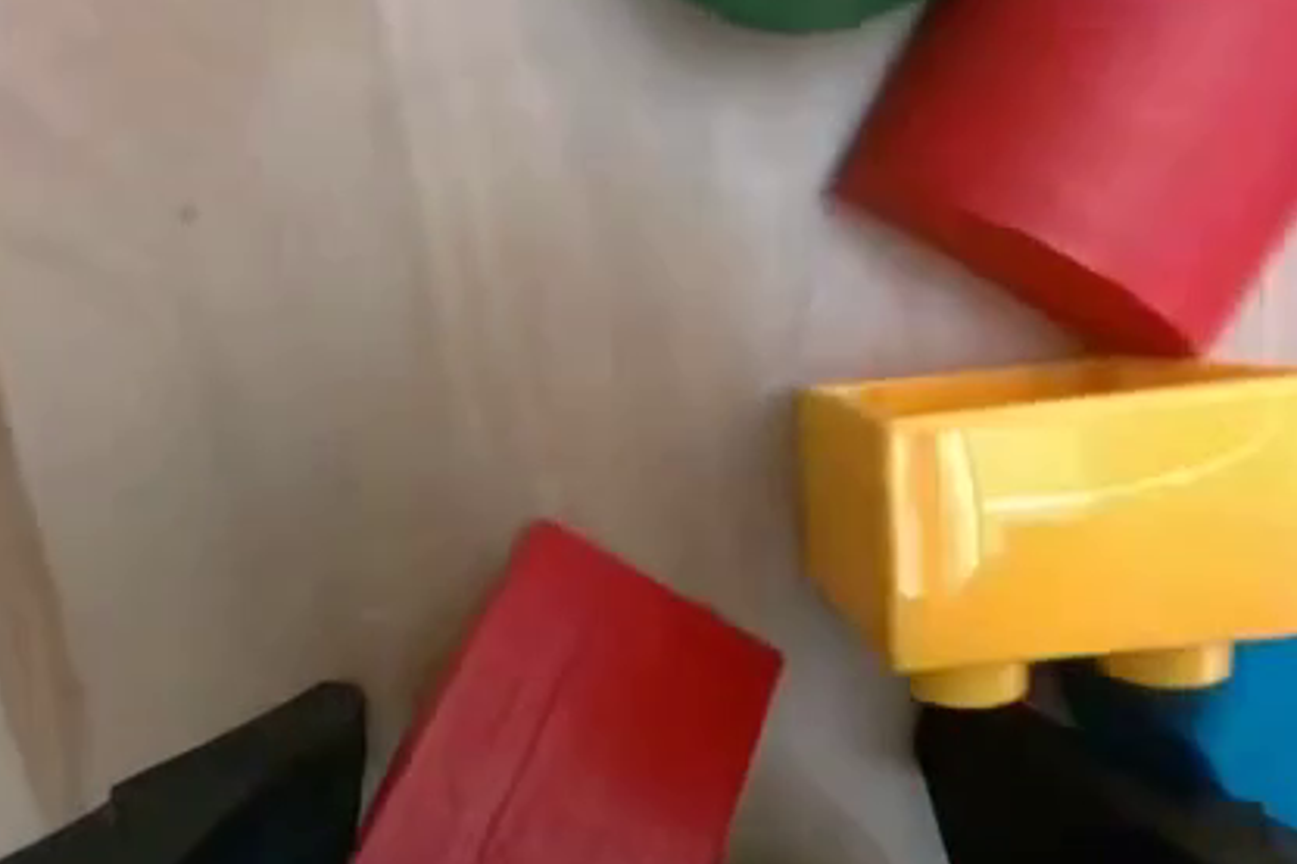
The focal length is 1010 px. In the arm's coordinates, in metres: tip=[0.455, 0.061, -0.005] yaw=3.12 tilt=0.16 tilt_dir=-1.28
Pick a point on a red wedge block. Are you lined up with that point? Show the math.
Red wedge block: pixel (568, 768)
Where the gripper would land: (662, 715)
Gap right in the picture ≈ -0.009 m
Gap up in the picture ≈ 0.003 m
Picture right, in the arm's axes = (cos(yaw), sin(yaw)) = (cos(3.12), sin(3.12)) = (-1.000, 0.022)
Picture up, in the arm's axes = (-sin(yaw), cos(yaw)) = (-0.022, -1.000)
Move = gap right · picture right + gap up · picture up = -0.009 · (-1.000, 0.022) + 0.003 · (-0.022, -1.000) = (0.009, -0.003) m
Goal = tip + move = (0.455, 0.061) + (0.009, -0.003) = (0.464, 0.058) m
Length of the move = √(0.009² + (-0.003)²) = 0.009 m
Lined up (within 0.02 m)? 0.009 < 0.02, so yes
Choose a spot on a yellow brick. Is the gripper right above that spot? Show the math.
Yellow brick: pixel (1074, 513)
Where the gripper would land: (662, 715)
Gap right in the picture ≈ 0.028 m
Gap up in the picture ≈ 0.028 m
Picture right, in the arm's axes = (cos(yaw), sin(yaw)) = (cos(3.12), sin(3.12)) = (-1.000, 0.022)
Picture up, in the arm's axes = (-sin(yaw), cos(yaw)) = (-0.022, -1.000)
Move = gap right · picture right + gap up · picture up = 0.028 · (-1.000, 0.022) + 0.028 · (-0.022, -1.000) = (-0.029, -0.027) m
Goal = tip + move = (0.455, 0.061) + (-0.029, -0.027) = (0.426, 0.034) m
Length of the move = √((-0.029)² + (-0.027)²) = 0.040 m
Lined up (within 0.02 m)? 0.040 ≥ 0.02, so no
